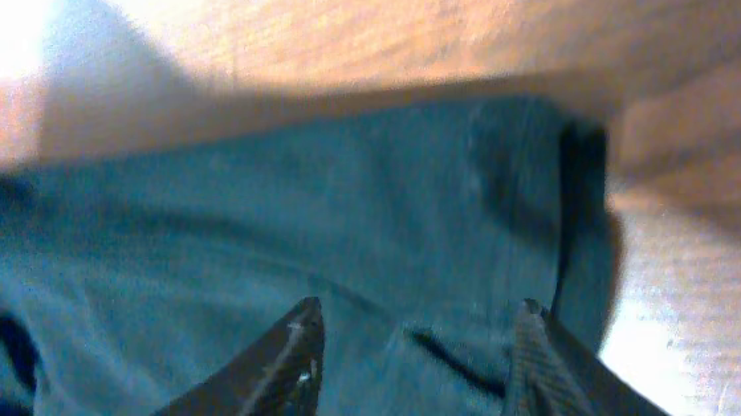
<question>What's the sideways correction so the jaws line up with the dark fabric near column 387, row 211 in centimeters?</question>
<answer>left 1.4cm</answer>
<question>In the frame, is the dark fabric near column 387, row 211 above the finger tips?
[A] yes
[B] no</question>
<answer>[A]</answer>
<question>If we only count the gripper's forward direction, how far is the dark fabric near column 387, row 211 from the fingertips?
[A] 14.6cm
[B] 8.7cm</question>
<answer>[B]</answer>
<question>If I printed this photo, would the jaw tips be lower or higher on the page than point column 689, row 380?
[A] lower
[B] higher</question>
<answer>[B]</answer>
